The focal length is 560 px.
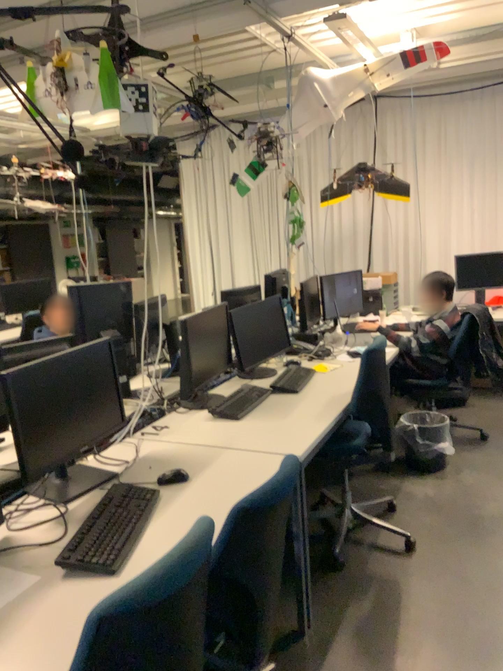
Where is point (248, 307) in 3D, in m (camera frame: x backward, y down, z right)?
(-3.31, -0.13, -0.01)

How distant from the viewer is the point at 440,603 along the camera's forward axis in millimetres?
2334

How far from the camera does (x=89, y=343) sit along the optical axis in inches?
84.0

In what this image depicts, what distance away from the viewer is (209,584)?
1490 mm

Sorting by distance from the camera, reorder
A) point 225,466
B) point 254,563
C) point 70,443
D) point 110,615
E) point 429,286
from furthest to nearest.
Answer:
point 429,286 → point 225,466 → point 70,443 → point 254,563 → point 110,615

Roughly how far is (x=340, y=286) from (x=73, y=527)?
3.38 metres

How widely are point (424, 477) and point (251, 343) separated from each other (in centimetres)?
138

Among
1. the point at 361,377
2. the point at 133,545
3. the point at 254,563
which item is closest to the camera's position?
the point at 254,563

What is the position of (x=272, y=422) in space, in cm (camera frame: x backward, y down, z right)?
(-255, 43, 10)

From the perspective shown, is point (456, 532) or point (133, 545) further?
point (456, 532)

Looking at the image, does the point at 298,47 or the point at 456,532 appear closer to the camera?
the point at 456,532

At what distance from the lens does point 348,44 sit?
12.6 ft

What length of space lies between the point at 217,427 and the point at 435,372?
6.63 feet

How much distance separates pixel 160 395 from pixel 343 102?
273 centimetres

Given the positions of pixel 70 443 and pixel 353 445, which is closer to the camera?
pixel 70 443

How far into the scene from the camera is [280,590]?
7.27ft

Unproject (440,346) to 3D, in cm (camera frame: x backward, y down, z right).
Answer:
(-387, 12, 131)

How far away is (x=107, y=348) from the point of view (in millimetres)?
2189

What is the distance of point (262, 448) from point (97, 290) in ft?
4.43

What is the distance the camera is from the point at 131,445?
2.33 metres

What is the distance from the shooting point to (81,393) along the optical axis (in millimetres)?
2025

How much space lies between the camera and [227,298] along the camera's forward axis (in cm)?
343

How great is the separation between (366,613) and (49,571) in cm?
142
